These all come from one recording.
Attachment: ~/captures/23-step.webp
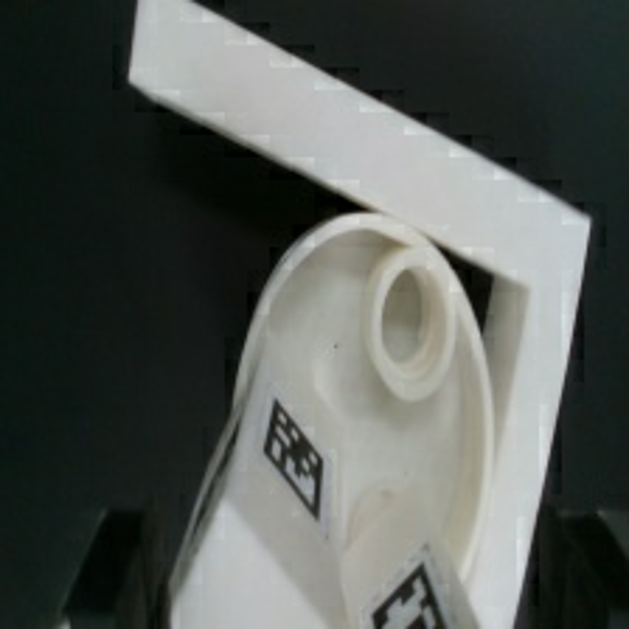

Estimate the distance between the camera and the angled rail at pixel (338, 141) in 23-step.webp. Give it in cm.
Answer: Maybe 16cm.
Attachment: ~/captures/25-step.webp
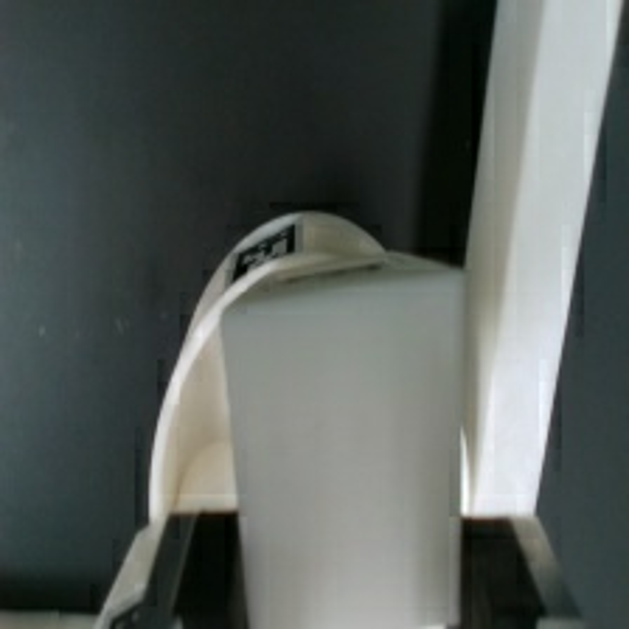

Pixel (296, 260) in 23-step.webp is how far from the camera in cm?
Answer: Depth: 16cm.
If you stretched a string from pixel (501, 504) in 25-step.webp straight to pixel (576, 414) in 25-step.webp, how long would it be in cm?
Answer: Straight line: 5cm.
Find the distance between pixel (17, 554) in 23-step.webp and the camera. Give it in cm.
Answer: Looks like 19cm.
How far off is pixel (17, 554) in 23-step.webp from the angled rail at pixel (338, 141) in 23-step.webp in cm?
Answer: Somewhere around 17cm.
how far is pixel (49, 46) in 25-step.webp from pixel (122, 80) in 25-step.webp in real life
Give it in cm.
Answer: It comes to 2cm.
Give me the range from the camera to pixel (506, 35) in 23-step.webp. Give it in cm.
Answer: Somewhere near 19cm.
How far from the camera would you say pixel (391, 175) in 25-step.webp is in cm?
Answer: Somewhere near 15cm.
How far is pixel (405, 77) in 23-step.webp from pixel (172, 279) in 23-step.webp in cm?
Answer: About 11cm.
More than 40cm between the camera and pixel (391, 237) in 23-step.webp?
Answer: No.
